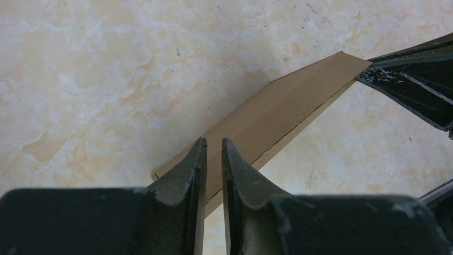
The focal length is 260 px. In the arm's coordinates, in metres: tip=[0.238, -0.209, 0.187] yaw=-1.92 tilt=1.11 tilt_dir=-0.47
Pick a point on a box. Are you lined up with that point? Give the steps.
Box: at (261, 126)
Spot straight below the gripper: (179, 157)
Gap right in the image ~ 0.051 m
Gap up in the image ~ 0.021 m
Image right, in the arm's axes = (cos(yaw), sin(yaw)) = (cos(-1.92), sin(-1.92)) = (-0.342, -0.940)
Image up, in the arm's axes = (-sin(yaw), cos(yaw)) = (0.940, -0.342)
Move = gap right * image right + gap up * image up = 0.051 * (-0.342, -0.940) + 0.021 * (0.940, -0.342) = (0.002, -0.055) m
Goal = tip + move = (0.238, -0.209) + (0.002, -0.055) = (0.240, -0.264) m
Distance to move = sqrt(0.002**2 + (-0.055)**2) = 0.055 m
Lined up (within 0.02 m)? 0.055 >= 0.02, so no
